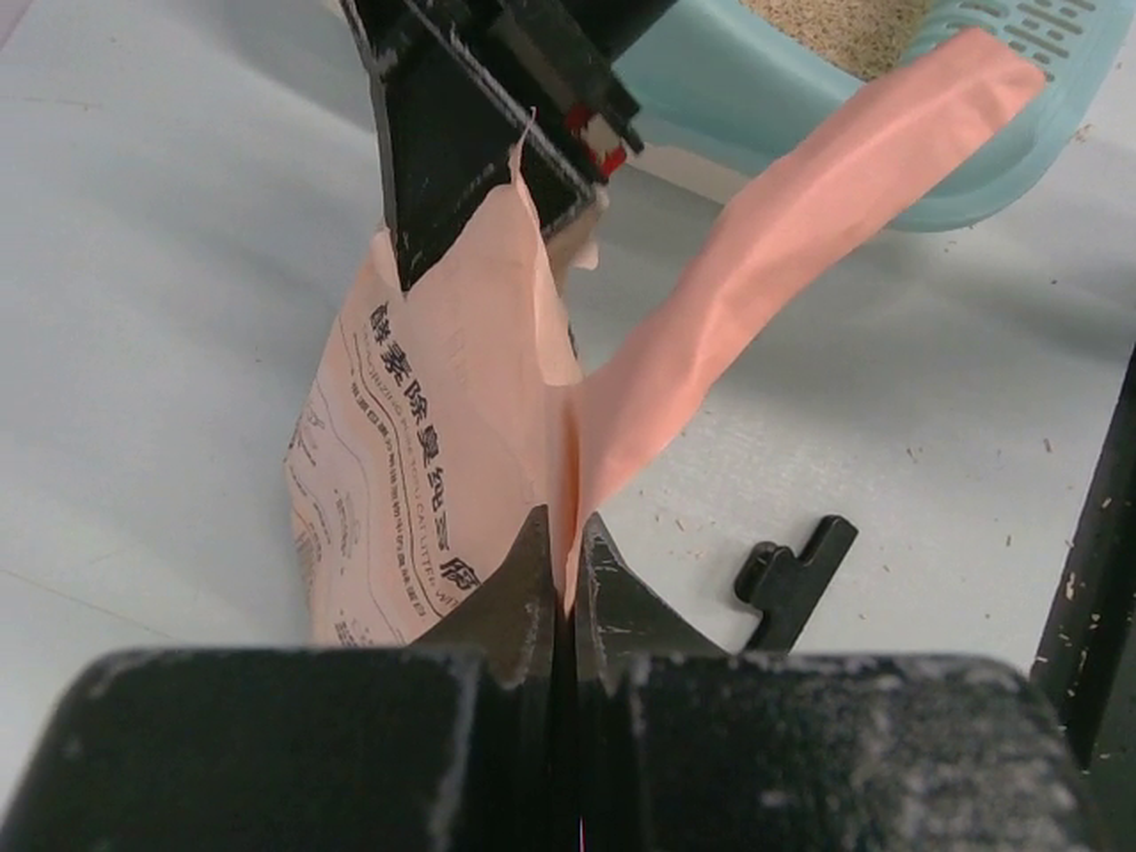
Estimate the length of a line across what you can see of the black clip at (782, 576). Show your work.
Real size: about 4.4 cm
Endpoints: (749, 557), (820, 598)
Apparent size = sqrt((820 - 749)^2 + (598 - 557)^2) = 82 px
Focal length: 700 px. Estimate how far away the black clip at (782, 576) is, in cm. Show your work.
Distance = focal length * real size / apparent size = 700 * 4.4 / 82 = 37.6 cm
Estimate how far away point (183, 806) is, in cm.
3.0
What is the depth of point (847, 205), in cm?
9.4
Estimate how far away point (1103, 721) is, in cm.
37.5
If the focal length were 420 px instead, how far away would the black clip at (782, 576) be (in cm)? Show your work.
Distance = focal length * real size / apparent size = 420 * 4.4 / 82 = 22.5 cm
